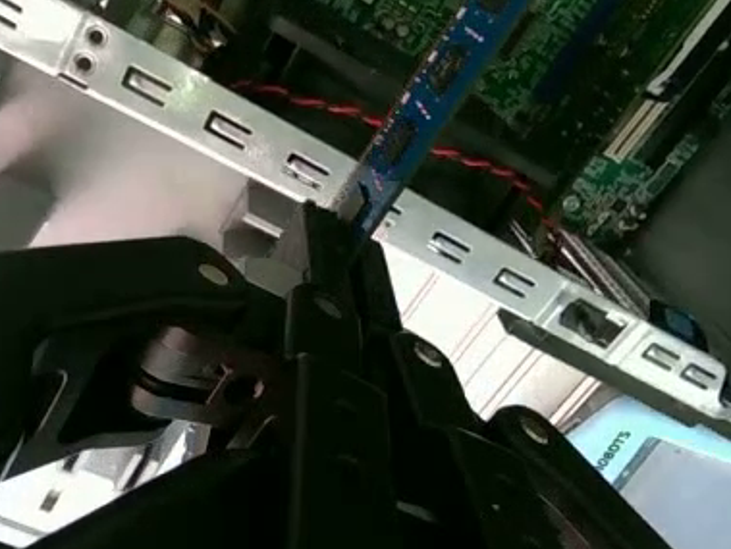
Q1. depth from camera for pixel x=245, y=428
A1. 10.9 centimetres

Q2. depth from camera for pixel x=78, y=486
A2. 44.4 centimetres

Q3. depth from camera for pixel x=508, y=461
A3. 10.3 centimetres

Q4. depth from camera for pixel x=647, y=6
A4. 30.6 centimetres

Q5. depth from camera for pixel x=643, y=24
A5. 30.3 centimetres

